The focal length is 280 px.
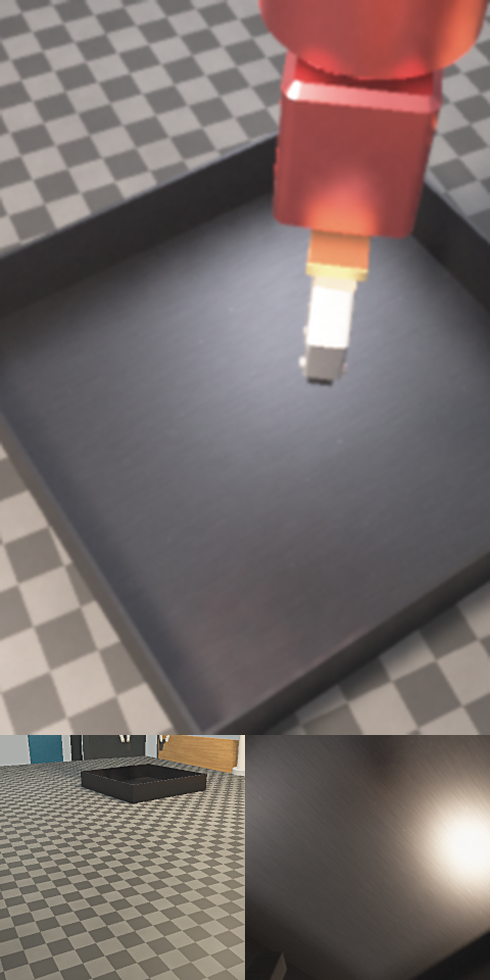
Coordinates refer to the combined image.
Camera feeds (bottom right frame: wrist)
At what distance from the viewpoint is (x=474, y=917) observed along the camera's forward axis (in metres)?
0.23

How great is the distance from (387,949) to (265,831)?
0.481 feet

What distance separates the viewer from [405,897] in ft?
0.75

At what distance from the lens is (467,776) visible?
0.18 m

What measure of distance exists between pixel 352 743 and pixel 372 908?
130mm

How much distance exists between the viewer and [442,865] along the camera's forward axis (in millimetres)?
213

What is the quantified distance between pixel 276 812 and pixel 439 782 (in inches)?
4.56

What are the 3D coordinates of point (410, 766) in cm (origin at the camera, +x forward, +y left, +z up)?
(18.1, -2.9, 6.0)

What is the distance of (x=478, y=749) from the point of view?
0.17 m

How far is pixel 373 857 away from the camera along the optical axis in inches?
8.37

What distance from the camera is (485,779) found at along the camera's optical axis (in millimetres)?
181

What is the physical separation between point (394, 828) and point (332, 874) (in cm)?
6.2

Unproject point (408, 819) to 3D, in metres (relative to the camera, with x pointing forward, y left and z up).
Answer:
(0.197, -0.030, 0.027)

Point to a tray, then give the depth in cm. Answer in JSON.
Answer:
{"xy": [386, 854], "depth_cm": 21.1}

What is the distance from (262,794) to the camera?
0.20 m
